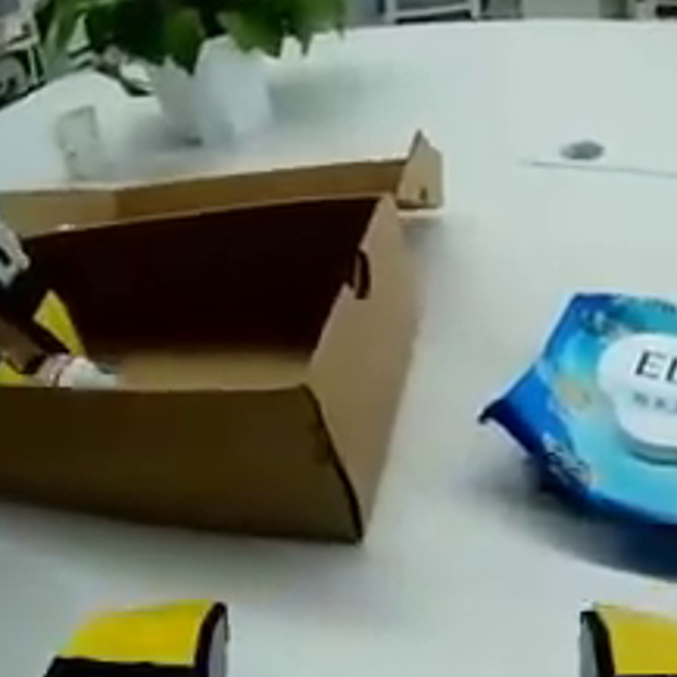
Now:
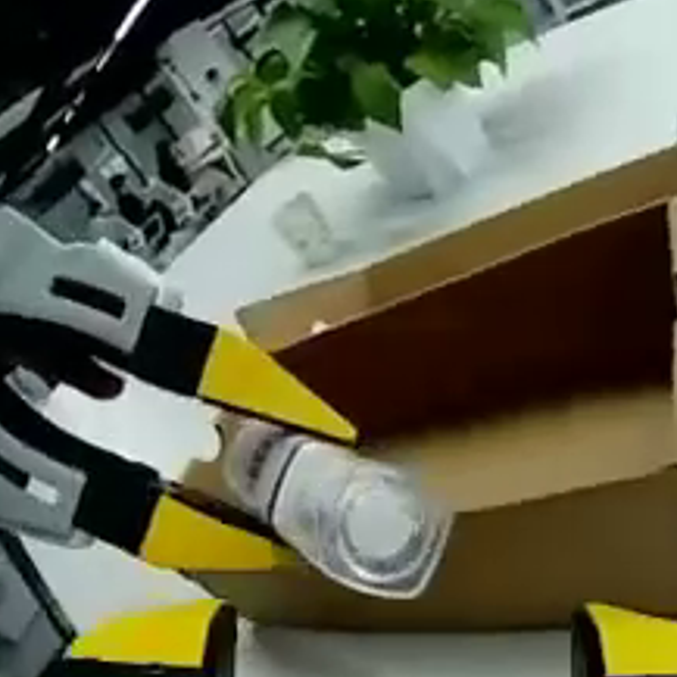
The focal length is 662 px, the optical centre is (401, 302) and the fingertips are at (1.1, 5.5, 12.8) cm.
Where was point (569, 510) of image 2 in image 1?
[207, 409]
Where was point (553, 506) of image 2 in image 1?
[194, 403]
